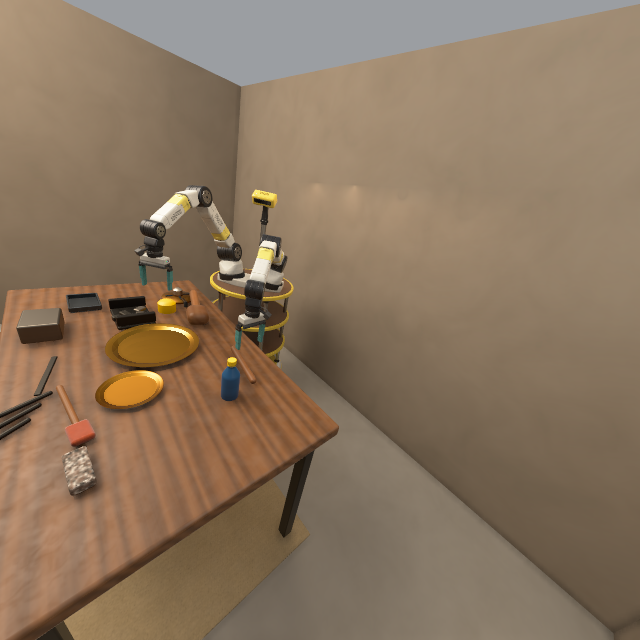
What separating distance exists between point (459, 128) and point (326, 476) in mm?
2099

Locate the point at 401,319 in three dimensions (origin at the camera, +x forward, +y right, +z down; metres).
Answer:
(1.754, 0.552, -0.003)

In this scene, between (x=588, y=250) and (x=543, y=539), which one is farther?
(x=543, y=539)

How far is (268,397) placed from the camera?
104.6 centimetres

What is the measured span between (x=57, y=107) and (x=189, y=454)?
2.780 metres

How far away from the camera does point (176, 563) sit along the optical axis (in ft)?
3.687

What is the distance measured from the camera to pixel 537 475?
1338mm

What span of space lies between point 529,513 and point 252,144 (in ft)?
11.787

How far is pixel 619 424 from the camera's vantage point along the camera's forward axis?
1.097 meters

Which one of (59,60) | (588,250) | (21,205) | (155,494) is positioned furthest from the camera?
(21,205)

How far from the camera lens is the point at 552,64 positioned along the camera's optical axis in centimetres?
106.8

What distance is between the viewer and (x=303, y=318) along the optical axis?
98.84 inches

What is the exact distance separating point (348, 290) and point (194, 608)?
1856mm

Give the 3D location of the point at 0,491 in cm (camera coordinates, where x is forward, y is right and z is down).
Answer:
(60.7, -74.8, 40.2)

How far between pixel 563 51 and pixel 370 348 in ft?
5.605

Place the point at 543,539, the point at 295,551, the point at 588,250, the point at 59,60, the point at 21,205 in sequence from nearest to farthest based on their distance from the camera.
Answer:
the point at 588,250 → the point at 295,551 → the point at 543,539 → the point at 59,60 → the point at 21,205

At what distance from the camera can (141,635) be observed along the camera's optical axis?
93.7 cm

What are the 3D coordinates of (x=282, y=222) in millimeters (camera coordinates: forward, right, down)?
(2504, -362, -942)

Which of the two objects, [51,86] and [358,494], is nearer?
[358,494]

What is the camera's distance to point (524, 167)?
1.182m

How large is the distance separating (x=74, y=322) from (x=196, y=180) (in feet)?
6.968

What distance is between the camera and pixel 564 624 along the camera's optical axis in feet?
3.981

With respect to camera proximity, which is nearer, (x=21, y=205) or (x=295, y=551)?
(x=295, y=551)
